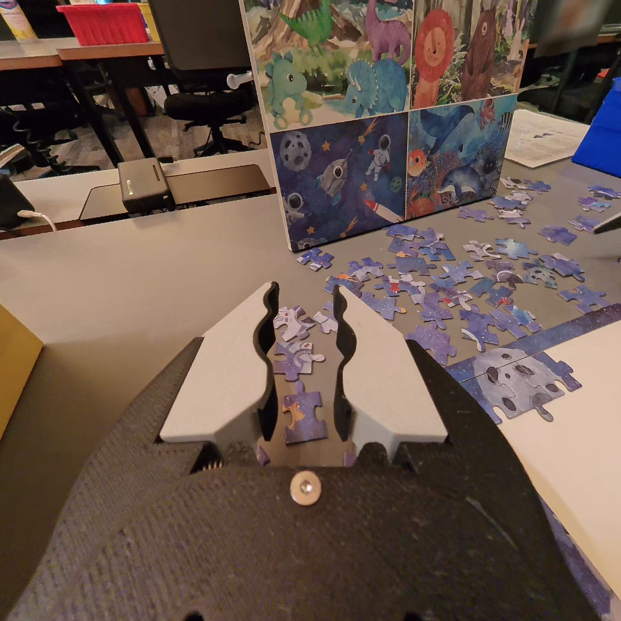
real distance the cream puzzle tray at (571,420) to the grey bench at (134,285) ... 37.0 cm.
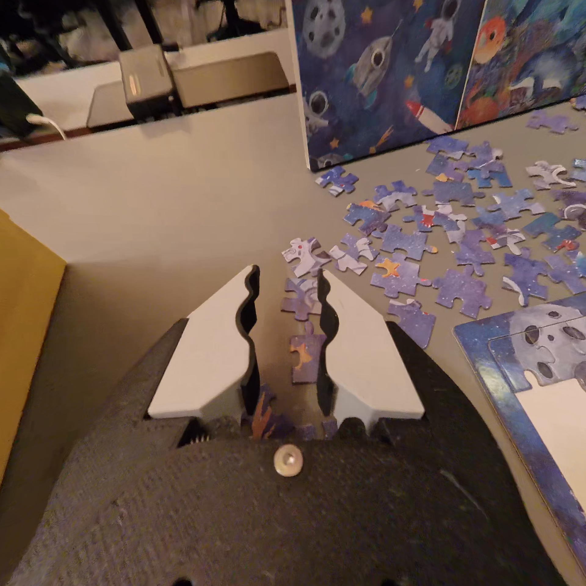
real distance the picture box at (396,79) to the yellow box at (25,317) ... 33.4 cm.
